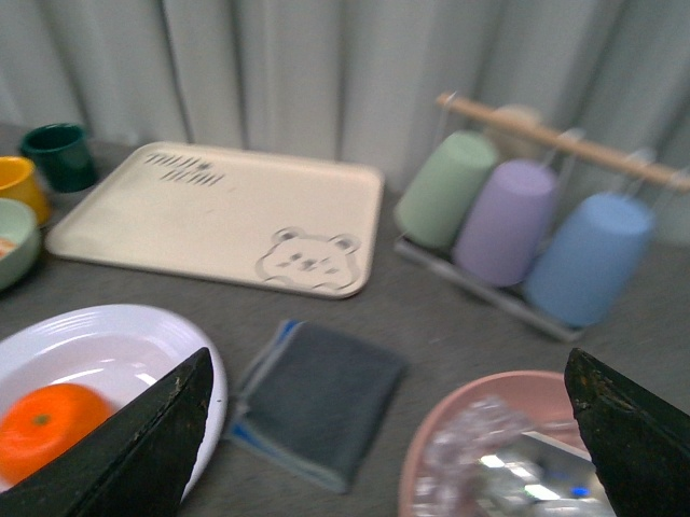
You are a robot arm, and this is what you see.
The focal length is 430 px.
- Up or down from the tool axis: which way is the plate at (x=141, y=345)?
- The gripper should go down.
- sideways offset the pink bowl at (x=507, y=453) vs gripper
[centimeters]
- That's 9.5 cm to the right.
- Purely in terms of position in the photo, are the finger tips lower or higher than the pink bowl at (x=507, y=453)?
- In the photo, the finger tips appear higher than the pink bowl at (x=507, y=453).
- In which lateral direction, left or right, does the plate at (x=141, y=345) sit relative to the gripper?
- I'm going with left.
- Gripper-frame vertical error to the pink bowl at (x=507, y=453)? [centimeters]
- It's 17.2 cm down in the gripper's frame.
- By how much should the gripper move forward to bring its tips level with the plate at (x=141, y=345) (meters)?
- 0.220 m along the approach axis.
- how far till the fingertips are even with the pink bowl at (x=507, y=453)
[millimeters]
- 99 mm.
